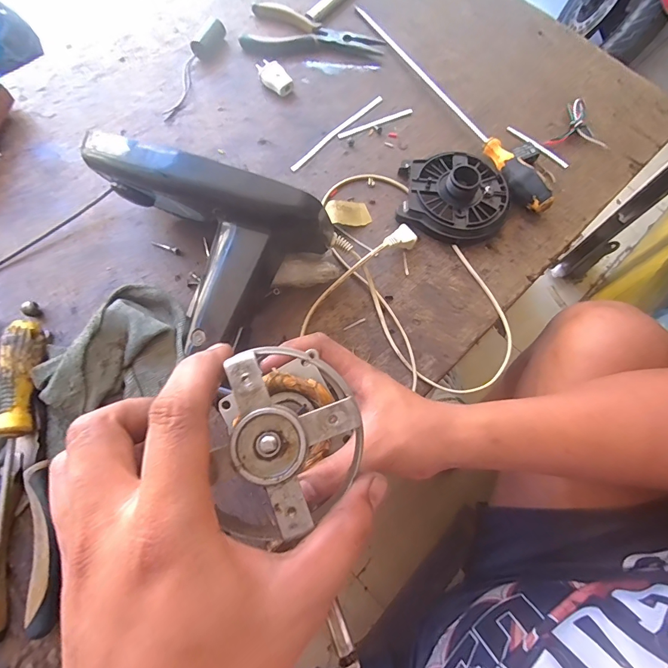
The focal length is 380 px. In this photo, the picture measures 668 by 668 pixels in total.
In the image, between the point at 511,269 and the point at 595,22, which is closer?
the point at 511,269

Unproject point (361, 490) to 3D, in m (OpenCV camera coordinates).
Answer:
(0.013, 0.071, 0.173)

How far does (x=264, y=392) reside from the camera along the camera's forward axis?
17.0cm

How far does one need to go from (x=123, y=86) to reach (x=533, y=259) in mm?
553

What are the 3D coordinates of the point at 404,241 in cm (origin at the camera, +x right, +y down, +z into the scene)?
(7.7, -10.0, 40.7)

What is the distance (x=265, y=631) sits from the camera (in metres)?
0.136

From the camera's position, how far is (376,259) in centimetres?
42.3

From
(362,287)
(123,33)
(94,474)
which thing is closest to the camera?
(94,474)

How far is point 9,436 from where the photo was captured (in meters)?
0.336

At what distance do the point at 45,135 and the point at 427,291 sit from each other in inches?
19.57

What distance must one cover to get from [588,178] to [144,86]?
22.61 inches

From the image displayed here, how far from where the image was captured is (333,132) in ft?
1.566

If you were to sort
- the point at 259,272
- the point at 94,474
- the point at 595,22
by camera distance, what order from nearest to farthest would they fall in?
the point at 94,474 < the point at 259,272 < the point at 595,22

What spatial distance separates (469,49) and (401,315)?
16.33 inches

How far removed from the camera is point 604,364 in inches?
13.67

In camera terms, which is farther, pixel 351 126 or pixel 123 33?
pixel 123 33

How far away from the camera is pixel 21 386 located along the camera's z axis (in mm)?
345

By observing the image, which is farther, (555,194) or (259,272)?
(555,194)

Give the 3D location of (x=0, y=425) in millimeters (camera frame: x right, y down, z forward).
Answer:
(-276, 76, 331)

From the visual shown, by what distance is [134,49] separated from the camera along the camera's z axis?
20.54 inches

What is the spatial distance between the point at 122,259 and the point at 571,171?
54.3 centimetres

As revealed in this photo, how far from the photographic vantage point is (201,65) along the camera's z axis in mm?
514

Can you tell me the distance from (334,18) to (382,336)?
47.3 centimetres
